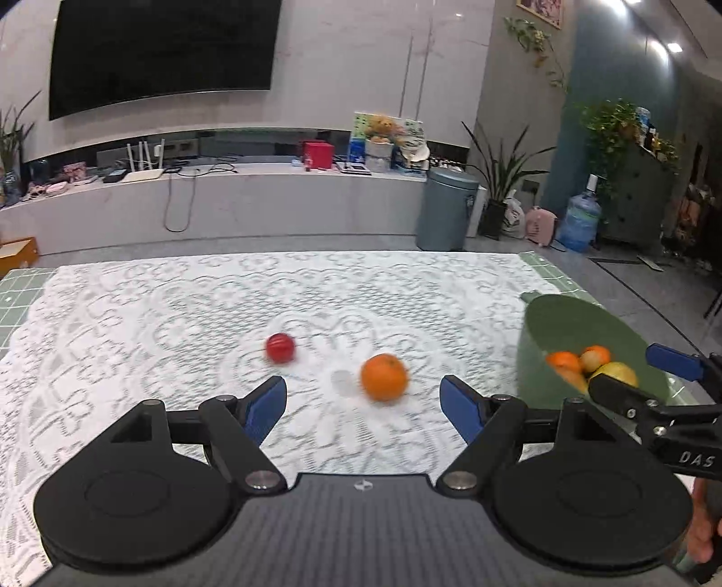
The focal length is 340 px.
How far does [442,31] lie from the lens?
1381 millimetres

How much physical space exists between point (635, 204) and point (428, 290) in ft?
9.63

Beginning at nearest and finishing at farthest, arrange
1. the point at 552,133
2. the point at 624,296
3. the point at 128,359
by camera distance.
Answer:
the point at 128,359, the point at 624,296, the point at 552,133

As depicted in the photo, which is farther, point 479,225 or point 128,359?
point 479,225

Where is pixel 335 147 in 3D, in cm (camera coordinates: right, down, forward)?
(-14.2, -81.9, 166.2)

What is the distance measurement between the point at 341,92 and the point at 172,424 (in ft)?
5.85

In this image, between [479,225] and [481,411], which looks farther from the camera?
[479,225]

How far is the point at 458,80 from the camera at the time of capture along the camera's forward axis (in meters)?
1.58

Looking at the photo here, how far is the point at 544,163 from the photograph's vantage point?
80.54 inches

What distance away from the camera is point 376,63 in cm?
143.1

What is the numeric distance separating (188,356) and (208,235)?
1303mm

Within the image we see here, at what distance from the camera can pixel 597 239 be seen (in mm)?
2190

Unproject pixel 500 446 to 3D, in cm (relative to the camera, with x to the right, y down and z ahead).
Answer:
(3.3, 3.5, 7.1)

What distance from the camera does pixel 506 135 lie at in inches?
72.90

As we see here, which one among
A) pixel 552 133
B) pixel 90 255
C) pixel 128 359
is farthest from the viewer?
pixel 552 133

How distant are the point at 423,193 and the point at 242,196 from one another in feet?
2.94

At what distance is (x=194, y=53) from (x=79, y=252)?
1117 millimetres

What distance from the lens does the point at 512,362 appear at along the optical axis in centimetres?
37.5

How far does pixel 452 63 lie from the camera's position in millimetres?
1513

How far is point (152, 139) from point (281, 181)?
0.75 m

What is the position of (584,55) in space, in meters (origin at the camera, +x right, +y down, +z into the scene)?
(1.636, -1.810, 1.551)

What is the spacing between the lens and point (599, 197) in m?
2.00

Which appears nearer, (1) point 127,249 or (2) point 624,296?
(1) point 127,249
